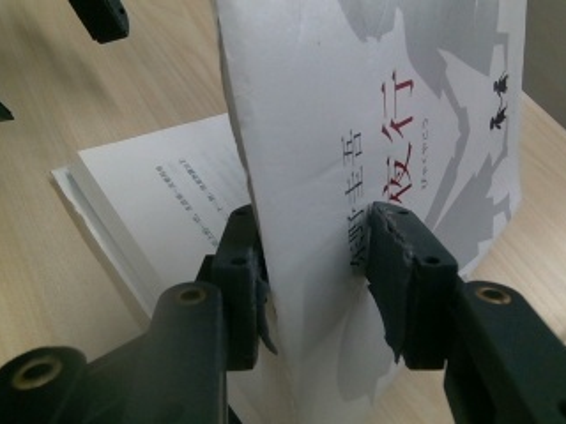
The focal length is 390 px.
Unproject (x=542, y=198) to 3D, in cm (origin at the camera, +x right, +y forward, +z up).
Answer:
(21.3, 31.2, 1.1)

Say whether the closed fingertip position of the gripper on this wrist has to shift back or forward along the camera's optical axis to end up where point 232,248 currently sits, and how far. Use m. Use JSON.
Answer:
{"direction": "back", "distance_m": 0.032}

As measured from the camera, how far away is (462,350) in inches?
2.65

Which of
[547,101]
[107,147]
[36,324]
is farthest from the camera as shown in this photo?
[547,101]

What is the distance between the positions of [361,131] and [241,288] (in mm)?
49

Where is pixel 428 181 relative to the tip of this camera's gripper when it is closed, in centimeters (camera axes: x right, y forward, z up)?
(5.1, 4.7, 1.9)

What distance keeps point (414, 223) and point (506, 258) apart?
0.673 feet

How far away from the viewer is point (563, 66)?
49.99 inches

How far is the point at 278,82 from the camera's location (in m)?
0.073

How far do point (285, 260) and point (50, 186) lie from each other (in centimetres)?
14.5

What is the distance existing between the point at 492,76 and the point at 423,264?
156 millimetres

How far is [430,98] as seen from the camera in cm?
13.8

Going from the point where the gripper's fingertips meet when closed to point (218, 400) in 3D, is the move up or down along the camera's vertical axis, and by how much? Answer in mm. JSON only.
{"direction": "down", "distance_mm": 16}

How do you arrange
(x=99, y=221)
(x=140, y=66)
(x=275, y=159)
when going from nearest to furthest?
(x=275, y=159) < (x=99, y=221) < (x=140, y=66)

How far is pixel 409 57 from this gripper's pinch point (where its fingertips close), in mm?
59

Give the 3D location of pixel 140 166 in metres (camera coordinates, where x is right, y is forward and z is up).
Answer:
(-0.074, 0.200, 0.023)

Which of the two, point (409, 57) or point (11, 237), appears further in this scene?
point (11, 237)

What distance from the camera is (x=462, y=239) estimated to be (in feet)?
0.664

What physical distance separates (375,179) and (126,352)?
75 mm

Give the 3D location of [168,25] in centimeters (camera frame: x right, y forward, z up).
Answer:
(-8.2, 27.5, 13.4)

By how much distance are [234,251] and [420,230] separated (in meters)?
0.041

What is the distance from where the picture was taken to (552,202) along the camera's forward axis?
1.029ft

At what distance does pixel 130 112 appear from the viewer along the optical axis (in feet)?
0.717

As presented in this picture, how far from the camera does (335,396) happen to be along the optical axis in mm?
113

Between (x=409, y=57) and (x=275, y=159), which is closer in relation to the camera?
(x=275, y=159)

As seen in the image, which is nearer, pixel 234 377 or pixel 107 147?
pixel 234 377

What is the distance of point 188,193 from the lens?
0.201 m
